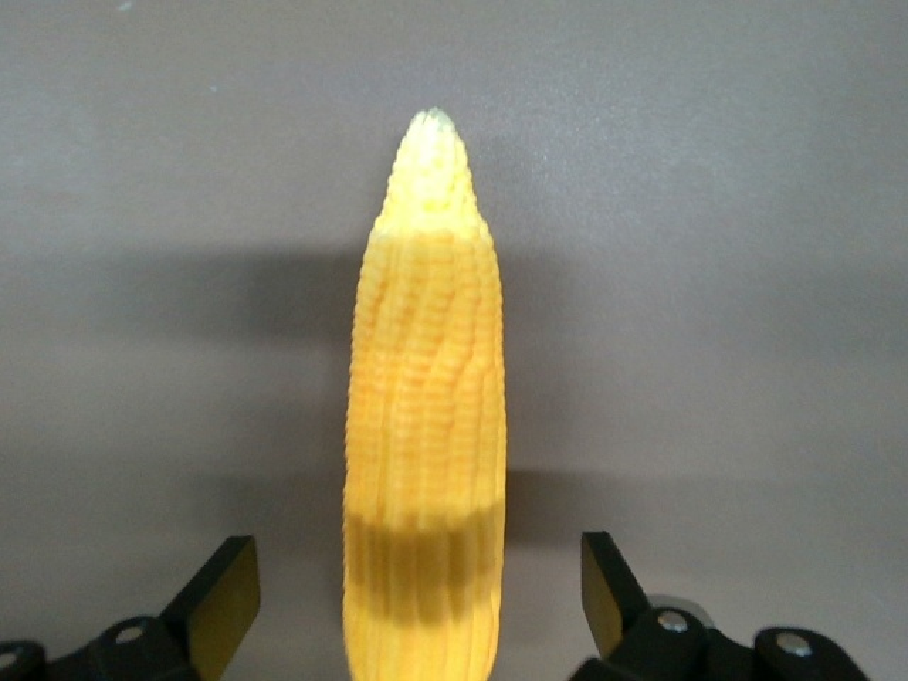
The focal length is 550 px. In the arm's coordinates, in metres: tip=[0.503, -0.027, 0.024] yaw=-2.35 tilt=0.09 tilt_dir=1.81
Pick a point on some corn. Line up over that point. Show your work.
Corn: pixel (427, 432)
Going straight down, the gripper lands at: (421, 542)
Offset right in the picture ≈ 0.003 m
Offset up in the picture ≈ 0.040 m
Picture right, in the arm's axes = (cos(yaw), sin(yaw)) = (cos(-2.35), sin(-2.35)) = (-0.703, -0.711)
Picture up, in the arm's axes = (-sin(yaw), cos(yaw)) = (0.711, -0.703)
Move = offset right * picture right + offset up * picture up = 0.003 * (-0.703, -0.711) + 0.040 * (0.711, -0.703) = (0.026, -0.030) m
Target = tip + move = (0.503, -0.027) + (0.026, -0.030) = (0.529, -0.057) m
Length of the move = sqrt(0.026^2 + (-0.030)^2) = 0.040 m
Already lined up (within 0.02 m)? 0.040 >= 0.02, so no
